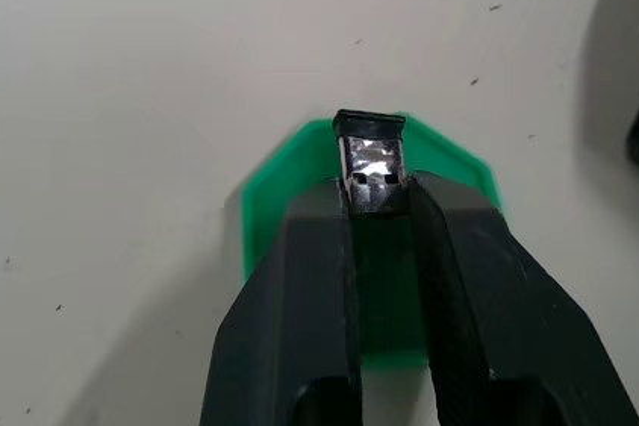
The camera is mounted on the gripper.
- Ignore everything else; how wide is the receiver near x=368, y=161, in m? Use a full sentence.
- To grasp the receiver near x=368, y=161, the gripper must open about 0.011 metres.
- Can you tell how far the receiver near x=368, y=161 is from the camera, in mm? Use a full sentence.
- The camera sees the receiver near x=368, y=161 at a depth of 101 millimetres.
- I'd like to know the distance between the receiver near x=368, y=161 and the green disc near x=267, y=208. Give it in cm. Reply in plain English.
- Straight-line distance, the receiver near x=368, y=161 to the green disc near x=267, y=208: 2.1 centimetres.
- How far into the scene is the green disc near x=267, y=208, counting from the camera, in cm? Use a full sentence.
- The distance between the lens and the green disc near x=267, y=208 is 10.8 centimetres.
